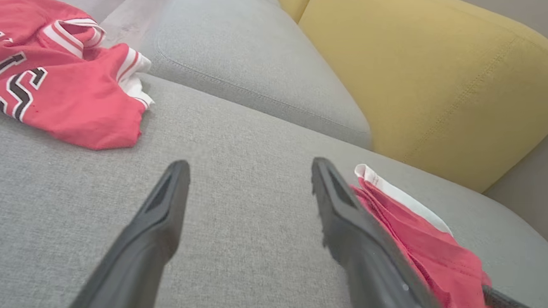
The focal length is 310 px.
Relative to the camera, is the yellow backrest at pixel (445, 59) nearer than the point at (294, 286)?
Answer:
Nope
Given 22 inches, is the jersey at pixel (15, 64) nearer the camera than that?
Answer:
Yep
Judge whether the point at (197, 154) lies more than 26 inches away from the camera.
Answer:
Nope
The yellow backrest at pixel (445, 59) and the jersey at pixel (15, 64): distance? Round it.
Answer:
Roughly 30 inches
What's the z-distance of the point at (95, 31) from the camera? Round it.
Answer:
Roughly 13 inches
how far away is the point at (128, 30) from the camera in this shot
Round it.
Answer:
Roughly 54 inches
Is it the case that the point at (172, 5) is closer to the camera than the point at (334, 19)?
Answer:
Yep
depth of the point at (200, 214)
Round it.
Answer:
Roughly 10 inches
